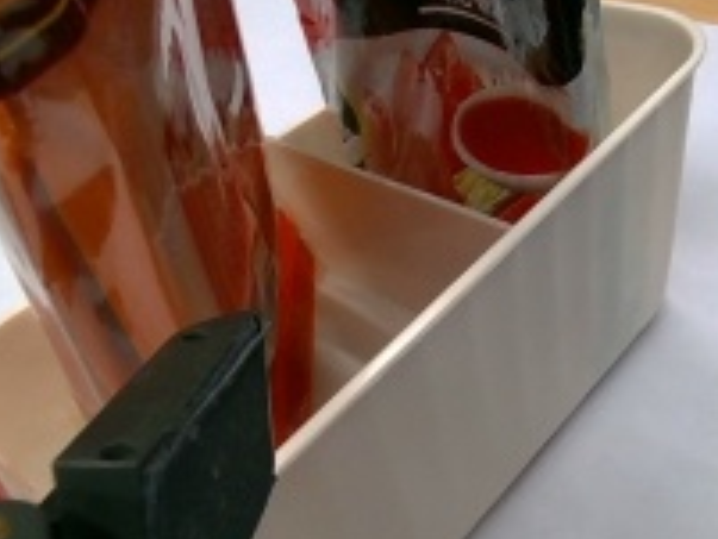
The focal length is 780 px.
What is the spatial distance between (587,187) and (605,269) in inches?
1.30

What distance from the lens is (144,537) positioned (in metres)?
0.065

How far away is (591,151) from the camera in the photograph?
0.554ft

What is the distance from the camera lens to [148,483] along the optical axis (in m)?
0.065

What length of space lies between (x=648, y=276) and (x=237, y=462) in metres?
0.164

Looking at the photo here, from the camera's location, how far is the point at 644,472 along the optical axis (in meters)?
0.202

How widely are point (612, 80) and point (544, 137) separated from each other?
0.061 metres

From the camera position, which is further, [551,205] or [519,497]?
[519,497]

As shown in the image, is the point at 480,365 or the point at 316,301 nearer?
the point at 480,365

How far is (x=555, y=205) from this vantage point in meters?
0.155

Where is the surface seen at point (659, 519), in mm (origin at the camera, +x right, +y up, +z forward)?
(78, -65, 191)

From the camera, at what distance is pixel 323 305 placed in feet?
0.926

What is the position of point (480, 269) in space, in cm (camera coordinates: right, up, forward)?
(2.3, 0.0, 14.5)

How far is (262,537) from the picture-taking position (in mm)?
123

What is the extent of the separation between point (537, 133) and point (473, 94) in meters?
0.026

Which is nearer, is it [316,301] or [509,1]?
[509,1]

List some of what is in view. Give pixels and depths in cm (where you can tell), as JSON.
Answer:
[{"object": "bag", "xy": [112, 126]}, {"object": "bin wall", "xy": [541, 319], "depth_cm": 17.2}]

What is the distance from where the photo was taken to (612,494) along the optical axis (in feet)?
0.654
